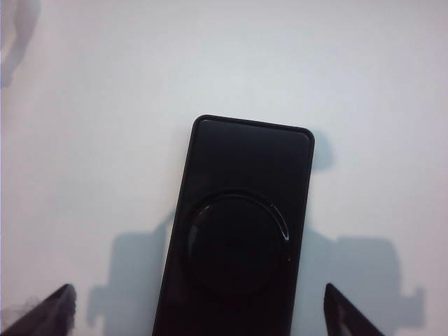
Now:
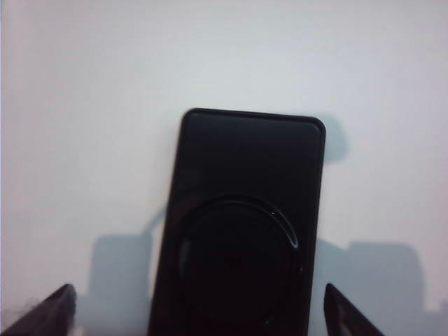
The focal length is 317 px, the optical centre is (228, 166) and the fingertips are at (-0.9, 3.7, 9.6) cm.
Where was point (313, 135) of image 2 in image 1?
[303, 143]
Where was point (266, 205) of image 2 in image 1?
[262, 199]
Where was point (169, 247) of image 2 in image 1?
[179, 234]
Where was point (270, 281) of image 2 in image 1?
[263, 264]
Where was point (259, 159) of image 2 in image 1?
[258, 160]
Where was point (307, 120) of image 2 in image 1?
[299, 130]
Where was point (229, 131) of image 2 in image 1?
[234, 136]
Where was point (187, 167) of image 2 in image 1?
[198, 165]
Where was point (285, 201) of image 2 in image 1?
[278, 198]
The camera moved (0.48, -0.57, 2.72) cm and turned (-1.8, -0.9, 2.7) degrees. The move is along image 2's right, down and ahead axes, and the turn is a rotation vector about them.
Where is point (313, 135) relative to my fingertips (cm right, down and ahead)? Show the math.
Same point in image 1: (303, 143)
Lens distortion: small
Without the rotation = (303, 143) rotated by (1.8, 0.9, -2.7) degrees = (307, 129)
Shift in x = 307 − 313 = -6 px, too small to triangulate
Depth by eye ≈ 14.6 cm
Right of the camera = (x − centre x) × depth ÷ focal length = (313 − 228) × 14.6 ÷ 317 = 3.9 cm
Down from the camera = (y − centre y) × depth ÷ focal length = (135 − 166) × 14.6 ÷ 317 = -1.4 cm
From the fingertips = (right, down, depth) − fingertips = (3.9, -1.4, 14.6) − (-0.9, 3.7, 9.6) = (4.8, -5.1, 5.0) cm
Between the fingers? no
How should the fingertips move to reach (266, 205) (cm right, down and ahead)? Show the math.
Same point in image 1: (262, 199)
Lens distortion: small
Without the rotation = (262, 199) rotated by (1.8, 0.9, -2.7) degrees = (268, 187)
Shift in y = 187 − 205 = -18 px
Pixels from centre = 187 − 166 = 21 px
Depth = (focal length × move down − pixels from centre × move ahead) ÷ shift = (317 × (-0.57) − 21 × 2.72) ÷ (-18) = (-180.69 − 57.12) ÷ (-18) = -237.81 ÷ (-18) = 13.2 cm
Right of the camera = (x − centre x) × depth ÷ focal length = (266 − 228) × 13.2 ÷ 317 = 1.6 cm
Down from the camera = (y − centre y) × depth ÷ focal length = (205 − 166) × 13.2 ÷ 317 = 1.6 cm
From the fingertips = (right, down, depth) − fingertips = (1.6, 1.6, 13.2) − (-0.9, 3.7, 9.6) = (2.5, -2.1, 3.6) cm
Between the fingers? no
